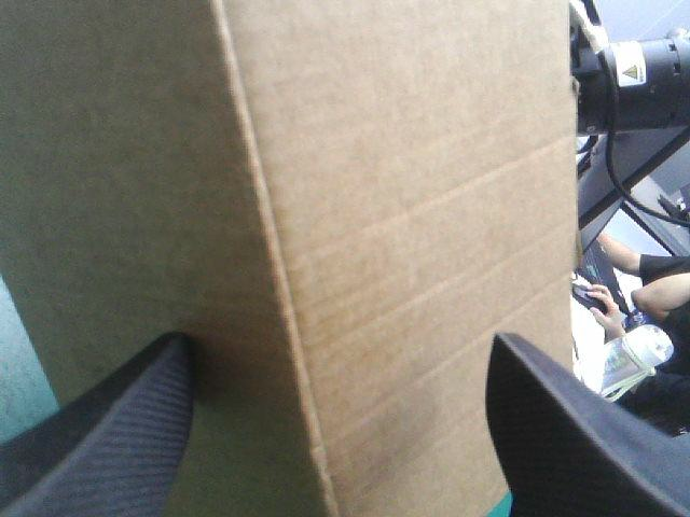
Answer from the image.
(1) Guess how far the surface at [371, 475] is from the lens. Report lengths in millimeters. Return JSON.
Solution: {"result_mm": 128}
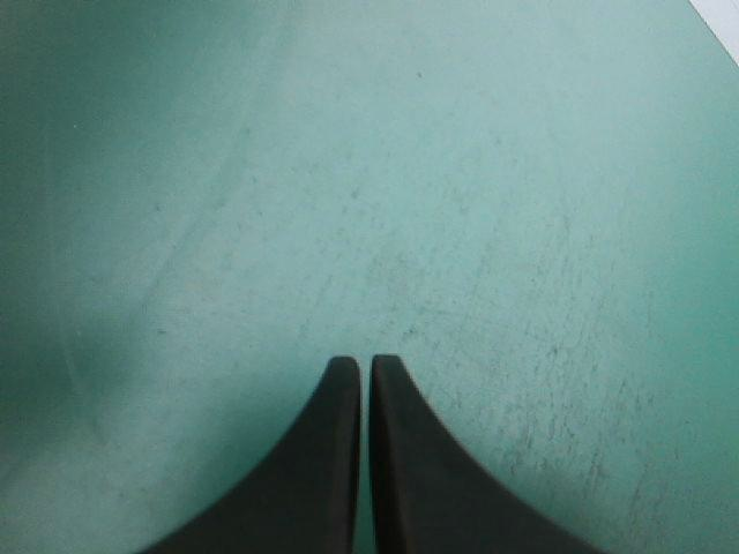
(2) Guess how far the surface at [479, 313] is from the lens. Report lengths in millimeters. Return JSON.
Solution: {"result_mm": 345}
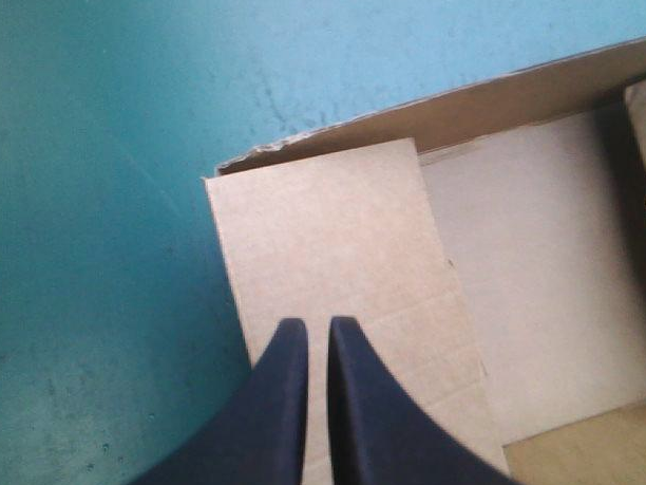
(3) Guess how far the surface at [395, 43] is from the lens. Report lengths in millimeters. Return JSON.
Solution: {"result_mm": 322}
